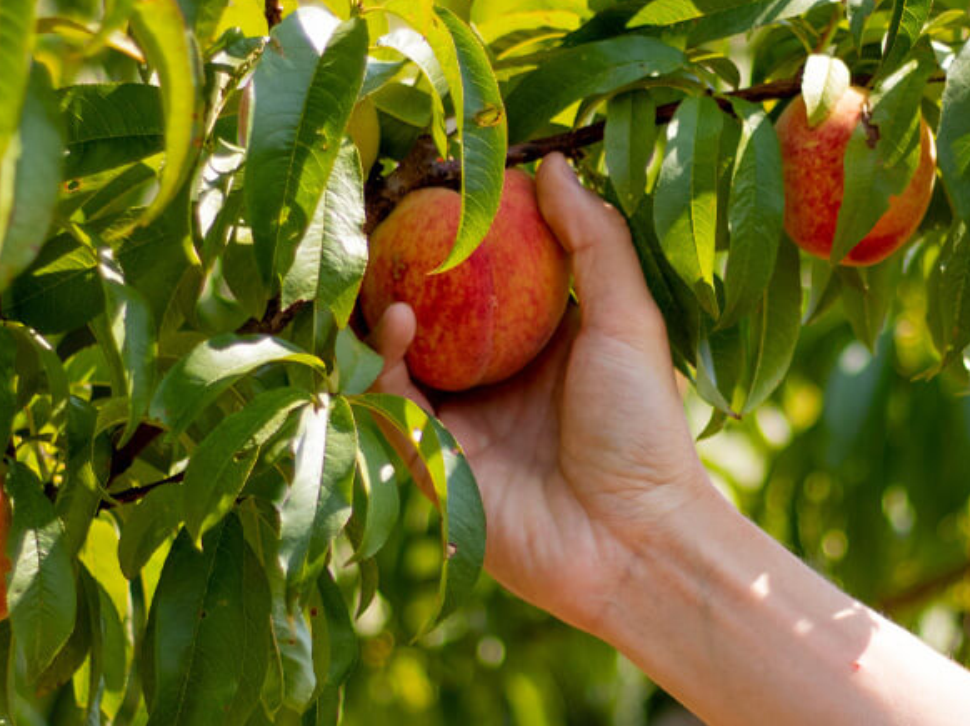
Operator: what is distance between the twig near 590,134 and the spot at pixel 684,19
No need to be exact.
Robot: 6 centimetres
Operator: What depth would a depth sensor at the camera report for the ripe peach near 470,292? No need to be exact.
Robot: 79 centimetres
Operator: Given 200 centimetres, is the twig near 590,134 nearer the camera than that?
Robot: yes
